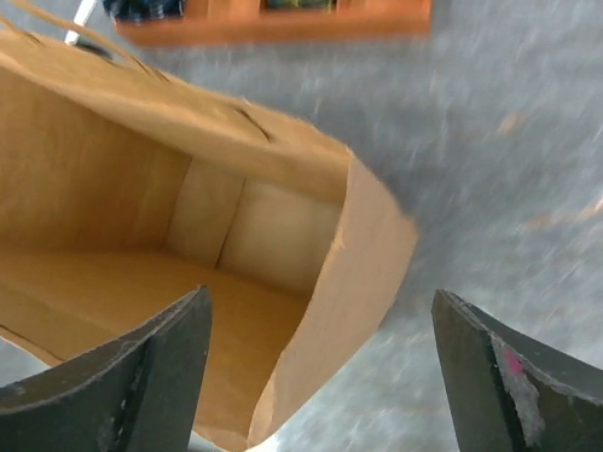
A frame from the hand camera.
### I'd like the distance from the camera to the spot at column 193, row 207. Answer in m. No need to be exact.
0.54 m.

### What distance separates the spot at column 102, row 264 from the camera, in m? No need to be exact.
0.39 m.

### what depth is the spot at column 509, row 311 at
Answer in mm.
435 mm.

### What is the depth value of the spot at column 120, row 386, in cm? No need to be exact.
8 cm.

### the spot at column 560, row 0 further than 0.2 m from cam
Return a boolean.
True

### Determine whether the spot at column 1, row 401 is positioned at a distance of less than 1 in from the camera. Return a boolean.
False

